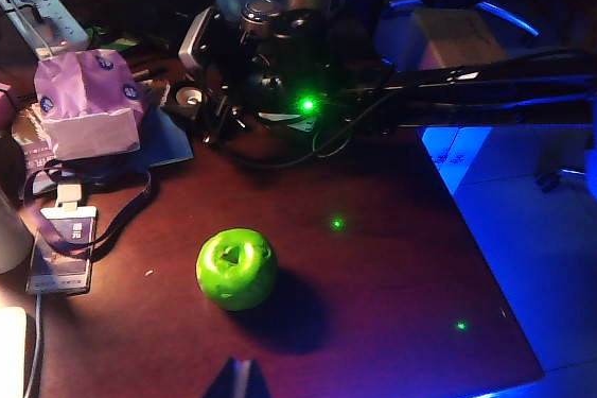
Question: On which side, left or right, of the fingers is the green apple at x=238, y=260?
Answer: Should be left.

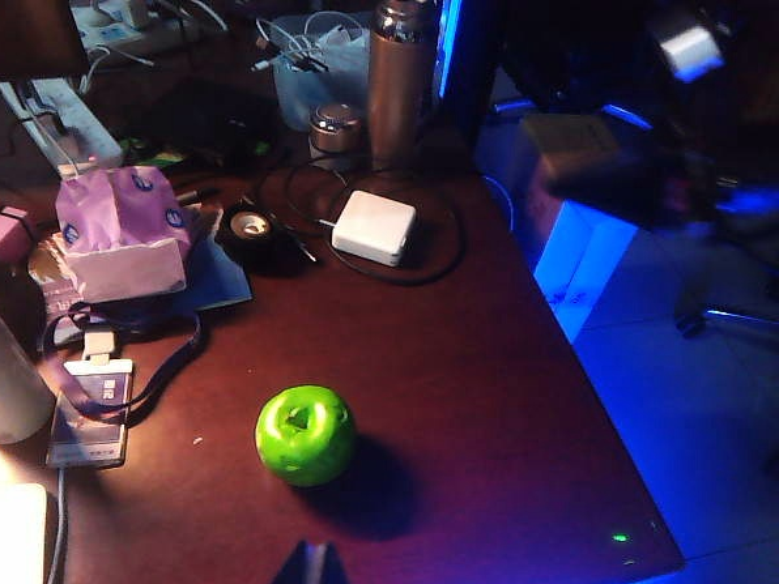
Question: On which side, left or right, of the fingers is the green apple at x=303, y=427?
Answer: Should be left.

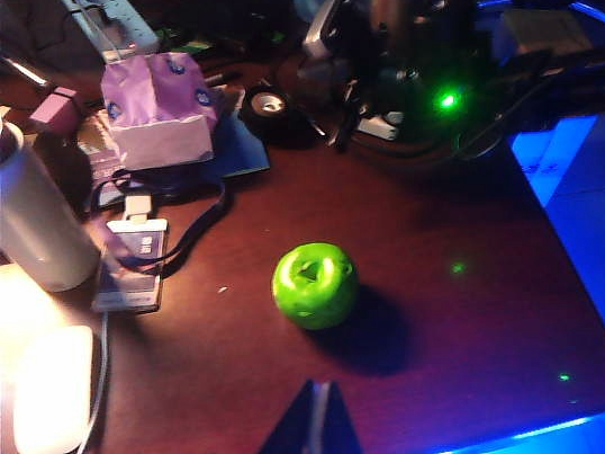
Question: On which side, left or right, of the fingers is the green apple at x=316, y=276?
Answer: Should be left.

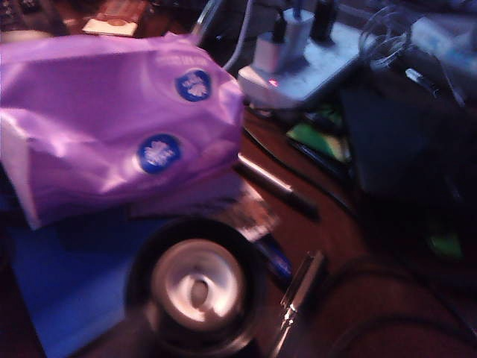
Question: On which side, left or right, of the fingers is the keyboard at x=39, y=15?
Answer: Should be left.

